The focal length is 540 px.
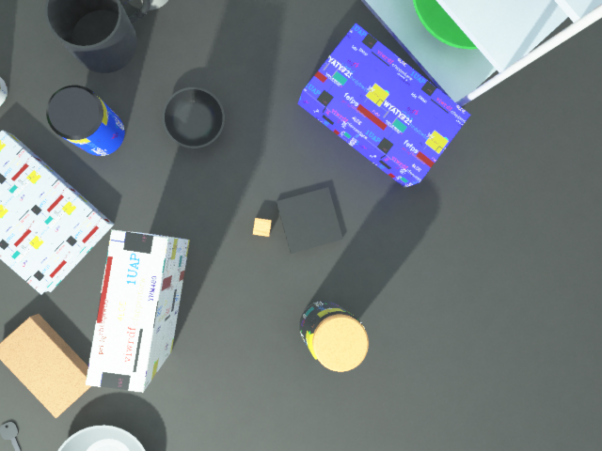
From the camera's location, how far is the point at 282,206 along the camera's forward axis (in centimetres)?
76.5

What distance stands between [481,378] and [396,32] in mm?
523

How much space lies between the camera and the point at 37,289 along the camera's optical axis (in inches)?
27.73

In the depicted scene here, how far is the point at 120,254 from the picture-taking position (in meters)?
0.544

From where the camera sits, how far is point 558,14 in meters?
0.658

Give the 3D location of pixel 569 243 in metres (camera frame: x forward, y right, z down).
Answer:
(0.818, 0.404, 0.028)

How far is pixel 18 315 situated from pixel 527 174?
75.9 centimetres

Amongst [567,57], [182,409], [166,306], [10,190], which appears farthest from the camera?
[567,57]

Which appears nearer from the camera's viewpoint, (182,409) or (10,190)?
(10,190)

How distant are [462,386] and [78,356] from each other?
548 mm

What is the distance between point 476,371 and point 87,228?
587 millimetres

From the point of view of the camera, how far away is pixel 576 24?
19.86 inches

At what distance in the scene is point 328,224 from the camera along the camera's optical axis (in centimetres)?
77.1

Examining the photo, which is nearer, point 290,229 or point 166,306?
point 166,306

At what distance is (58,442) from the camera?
73.3cm

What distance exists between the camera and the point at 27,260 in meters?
0.704

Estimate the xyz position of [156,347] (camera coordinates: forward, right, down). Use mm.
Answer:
(589, -159, 134)
